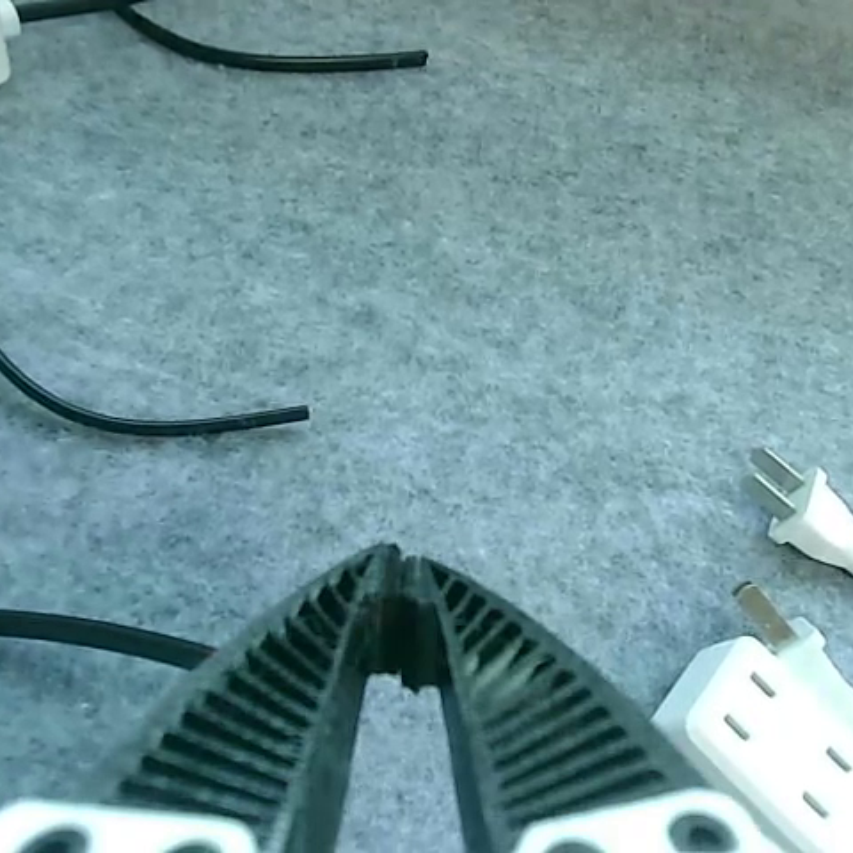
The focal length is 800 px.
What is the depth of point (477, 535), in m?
0.20
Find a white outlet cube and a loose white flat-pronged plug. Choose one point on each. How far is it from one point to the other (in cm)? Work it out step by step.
White outlet cube: pixel (779, 738), depth ~ 17.6 cm
Loose white flat-pronged plug: pixel (818, 518), depth ~ 21.7 cm
Difference in the image plane ~ 5.1 cm
Depth difference = 21.7 - 17.6 = 4.1 cm
Total distance = sqrt(difference in the image plane**2 + depth difference**2) = sqrt(5.1**2 + 4.1**2) = 6.5 cm
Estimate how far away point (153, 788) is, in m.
0.08
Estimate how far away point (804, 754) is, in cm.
17.6
